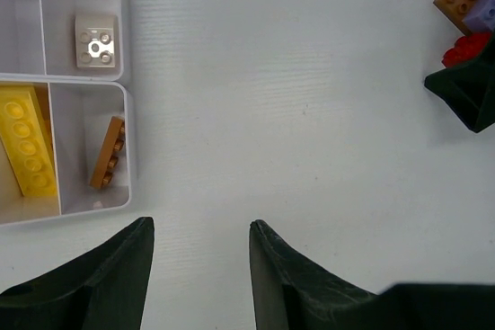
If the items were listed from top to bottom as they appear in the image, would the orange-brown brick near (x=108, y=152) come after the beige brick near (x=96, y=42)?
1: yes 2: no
1
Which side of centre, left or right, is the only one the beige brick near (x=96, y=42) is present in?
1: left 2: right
1
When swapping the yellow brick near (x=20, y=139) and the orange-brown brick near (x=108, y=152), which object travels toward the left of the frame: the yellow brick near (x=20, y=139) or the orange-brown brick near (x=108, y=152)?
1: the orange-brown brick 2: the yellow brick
1
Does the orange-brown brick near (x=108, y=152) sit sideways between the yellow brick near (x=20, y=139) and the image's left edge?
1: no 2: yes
1
